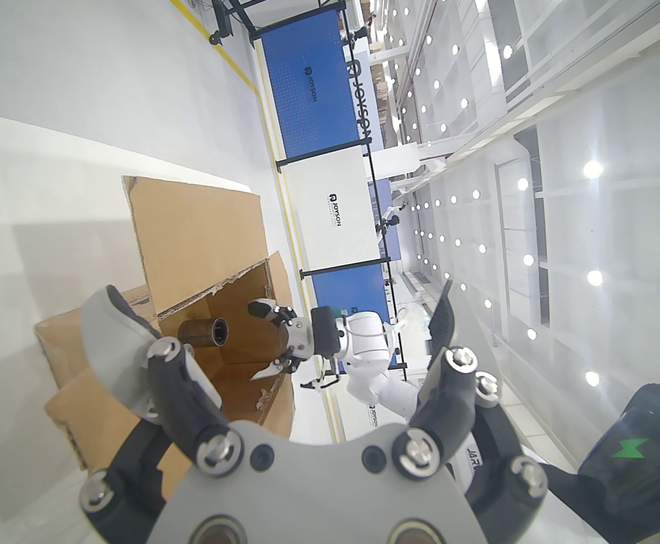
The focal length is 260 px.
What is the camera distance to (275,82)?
2.978 m

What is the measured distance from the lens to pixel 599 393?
3653 millimetres

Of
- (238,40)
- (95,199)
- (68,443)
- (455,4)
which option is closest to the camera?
(68,443)

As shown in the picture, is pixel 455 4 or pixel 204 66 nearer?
pixel 204 66

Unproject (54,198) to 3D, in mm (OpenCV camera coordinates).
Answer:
(-326, -87, 278)

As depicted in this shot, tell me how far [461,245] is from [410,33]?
519.7 cm

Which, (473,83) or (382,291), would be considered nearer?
(382,291)

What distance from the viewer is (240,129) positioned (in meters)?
2.350

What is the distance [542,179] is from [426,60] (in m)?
4.151

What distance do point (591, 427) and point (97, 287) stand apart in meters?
5.947

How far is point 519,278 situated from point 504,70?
11.908 feet

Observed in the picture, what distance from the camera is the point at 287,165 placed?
316.8cm

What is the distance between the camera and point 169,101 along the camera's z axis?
143.8 centimetres

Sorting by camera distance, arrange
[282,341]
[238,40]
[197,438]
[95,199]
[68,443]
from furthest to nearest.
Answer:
1. [238,40]
2. [282,341]
3. [95,199]
4. [68,443]
5. [197,438]

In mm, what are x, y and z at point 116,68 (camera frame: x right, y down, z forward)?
(-982, -942, 1085)

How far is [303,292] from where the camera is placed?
135.74 inches

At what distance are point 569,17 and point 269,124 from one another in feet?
13.060

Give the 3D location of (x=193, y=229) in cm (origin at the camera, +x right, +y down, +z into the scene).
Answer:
(-14.7, -4.5, 27.4)

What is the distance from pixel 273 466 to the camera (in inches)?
2.16

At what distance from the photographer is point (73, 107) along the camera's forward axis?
0.876 meters

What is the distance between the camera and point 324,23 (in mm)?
2795

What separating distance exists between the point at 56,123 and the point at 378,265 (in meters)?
2.979

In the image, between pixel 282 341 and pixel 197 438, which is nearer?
pixel 197 438
